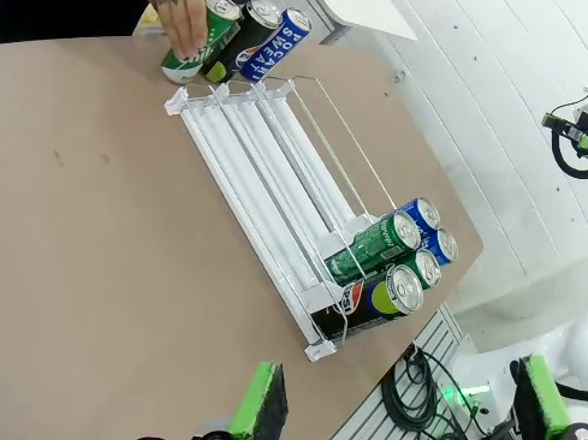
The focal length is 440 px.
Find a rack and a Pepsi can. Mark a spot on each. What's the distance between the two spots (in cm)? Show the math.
Rack: pixel (292, 210), depth ≈ 59.4 cm
Pepsi can: pixel (441, 244), depth ≈ 57.8 cm
Offset in the image plane ≈ 20.8 cm
Depth offset = 59.4 − 57.8 = 1.6 cm
Total distance = √(offset in the image plane² + depth offset²) = √(20.8² + 1.6²) = 20.9 cm
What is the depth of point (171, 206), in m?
0.466
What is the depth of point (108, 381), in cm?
33.9
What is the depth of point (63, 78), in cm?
41.2
